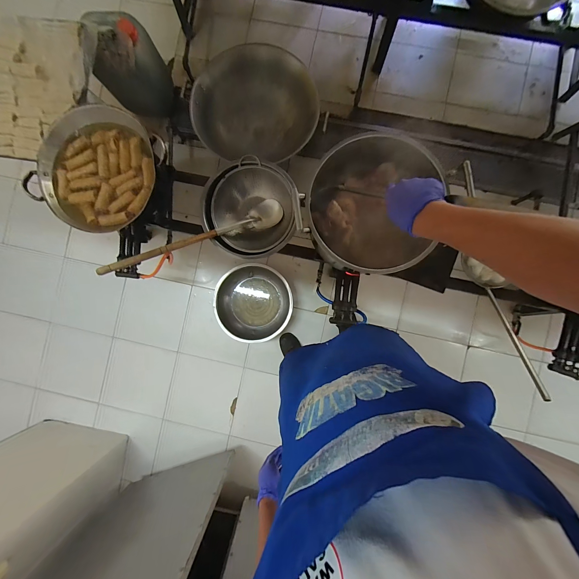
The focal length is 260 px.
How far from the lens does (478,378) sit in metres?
1.49

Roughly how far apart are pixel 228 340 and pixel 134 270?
57.7cm

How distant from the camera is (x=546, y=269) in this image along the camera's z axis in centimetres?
27.2

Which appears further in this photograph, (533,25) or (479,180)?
(479,180)

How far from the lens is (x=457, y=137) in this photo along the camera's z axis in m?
1.39

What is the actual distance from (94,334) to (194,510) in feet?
3.36

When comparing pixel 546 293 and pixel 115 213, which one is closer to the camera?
pixel 546 293

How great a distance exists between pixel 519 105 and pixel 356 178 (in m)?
1.30

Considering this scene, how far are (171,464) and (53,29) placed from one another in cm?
197.9

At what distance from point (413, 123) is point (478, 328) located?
1156 mm

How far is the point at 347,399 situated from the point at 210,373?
1.23m

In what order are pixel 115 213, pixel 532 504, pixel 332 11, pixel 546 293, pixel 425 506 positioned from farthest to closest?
pixel 332 11, pixel 115 213, pixel 546 293, pixel 425 506, pixel 532 504

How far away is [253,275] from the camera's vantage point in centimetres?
140.3

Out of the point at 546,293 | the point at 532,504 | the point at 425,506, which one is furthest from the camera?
the point at 546,293

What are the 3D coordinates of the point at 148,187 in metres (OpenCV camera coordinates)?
(-0.542, -0.392, 0.997)

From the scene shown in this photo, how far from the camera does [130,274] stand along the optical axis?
1.12 m

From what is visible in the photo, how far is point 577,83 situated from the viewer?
120.3 centimetres

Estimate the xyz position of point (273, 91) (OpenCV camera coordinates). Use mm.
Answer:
(-82, -998, 1304)

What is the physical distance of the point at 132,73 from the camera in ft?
3.69

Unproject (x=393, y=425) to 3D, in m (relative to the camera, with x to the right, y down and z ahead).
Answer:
(0.111, 0.145, 0.275)

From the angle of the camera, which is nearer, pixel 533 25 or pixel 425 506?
pixel 425 506

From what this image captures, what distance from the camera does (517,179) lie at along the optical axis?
140.8cm

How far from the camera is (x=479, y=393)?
0.38m
